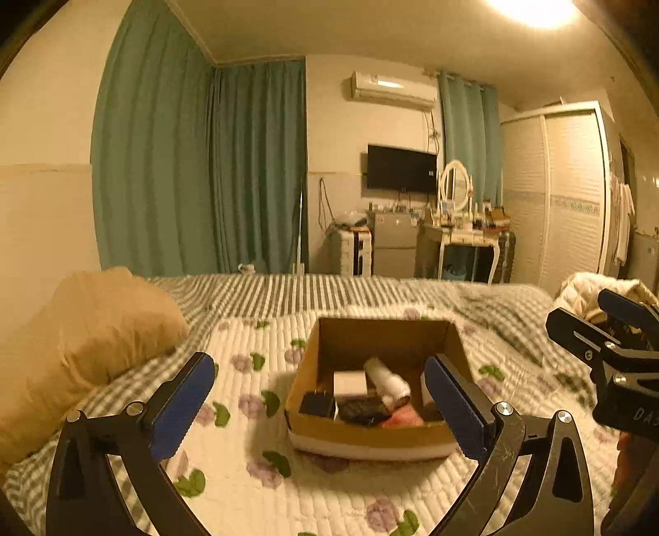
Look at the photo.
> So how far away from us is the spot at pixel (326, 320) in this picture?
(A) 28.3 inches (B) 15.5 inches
B
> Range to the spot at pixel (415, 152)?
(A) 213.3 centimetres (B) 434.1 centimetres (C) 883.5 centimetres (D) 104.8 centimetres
A
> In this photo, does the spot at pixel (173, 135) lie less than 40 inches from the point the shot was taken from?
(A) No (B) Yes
A
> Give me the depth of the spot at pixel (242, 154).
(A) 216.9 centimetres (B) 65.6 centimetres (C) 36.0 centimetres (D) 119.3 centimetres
A
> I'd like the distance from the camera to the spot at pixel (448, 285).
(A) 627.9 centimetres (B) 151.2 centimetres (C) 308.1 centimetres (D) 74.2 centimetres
D
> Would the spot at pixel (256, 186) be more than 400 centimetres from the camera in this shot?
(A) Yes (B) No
B
